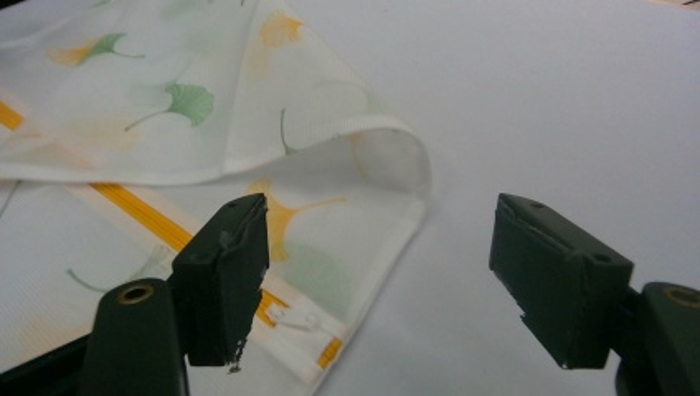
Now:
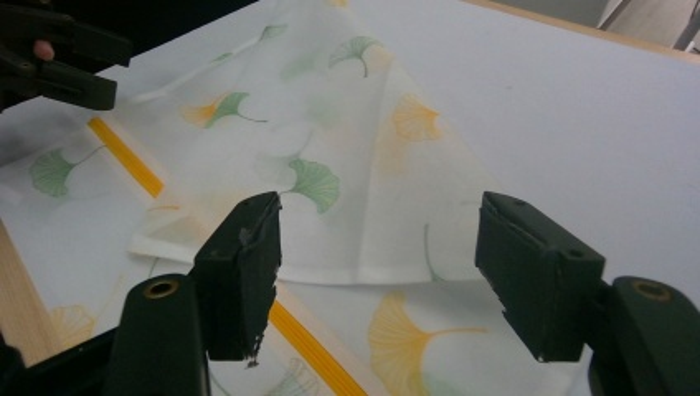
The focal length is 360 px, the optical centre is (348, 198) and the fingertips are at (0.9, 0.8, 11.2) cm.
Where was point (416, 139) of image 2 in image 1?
[280, 44]
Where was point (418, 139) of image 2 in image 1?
[281, 44]
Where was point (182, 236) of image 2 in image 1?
[46, 159]
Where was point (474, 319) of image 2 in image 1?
[334, 190]
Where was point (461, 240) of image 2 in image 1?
[314, 115]
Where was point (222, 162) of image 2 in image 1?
[93, 94]
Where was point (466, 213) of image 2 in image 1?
[320, 94]
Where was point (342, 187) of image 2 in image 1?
[216, 101]
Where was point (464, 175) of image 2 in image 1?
[319, 65]
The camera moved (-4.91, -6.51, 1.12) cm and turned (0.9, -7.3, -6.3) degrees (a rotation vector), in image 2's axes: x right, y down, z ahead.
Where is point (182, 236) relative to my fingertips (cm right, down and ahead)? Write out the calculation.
In image 1: (46, 159)
Lens distortion: small
Corrected for the turn = (46, 159) rotated by (-0.9, 7.3, 6.3) degrees = (122, 140)
Disparity in y = 140 - 236 = -96 px
Pixels from centre = 140 - 198 = -58 px
Depth = (focal length * move down - pixels from centre * move ahead) / disparity = (360 * (-6.51) - (-58) * 1.12) / (-96) = (-2343.6 - (-64.96)) / (-96) = -2278.64 / (-96) = 23.7 cm
Right of the camera = (x - centre x) * depth / focal length = (182 - 348) * 23.7 / 360 = -10.9 cm
Down from the camera = (y - centre y) * depth / focal length = (236 - 198) * 23.7 / 360 = 2.5 cm
From the fingertips = (right, down, depth) - fingertips = (-10.9, 2.5, 23.7) - (0.9, 0.8, 11.2) = (-11.8, 1.7, 12.5) cm
If I closed now, would that point be between the fingertips? no
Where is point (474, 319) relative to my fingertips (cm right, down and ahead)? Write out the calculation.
In image 1: (334, 190)
Lens distortion: small
Corrected for the turn = (334, 190) rotated by (-0.9, 7.3, 6.3) degrees = (381, 197)
Disparity in y = 197 - 319 = -122 px
Pixels from centre = 197 - 198 = -1 px
Depth = (focal length * move down - pixels from centre * move ahead) / disparity = (360 * (-6.51) - (-1) * 1.12) / (-122) = (-2343.6 - (-1.12)) / (-122) = -2342.48 / (-122) = 19.2 cm
Right of the camera = (x - centre x) * depth / focal length = (474 - 348) * 19.2 / 360 = 6.7 cm
Down from the camera = (y - centre y) * depth / focal length = (319 - 198) * 19.2 / 360 = 6.5 cm
From the fingertips = (right, down, depth) - fingertips = (6.7, 6.5, 19.2) - (0.9, 0.8, 11.2) = (5.8, 5.7, 8.0) cm
If I closed now, would that point be between the fingertips? no
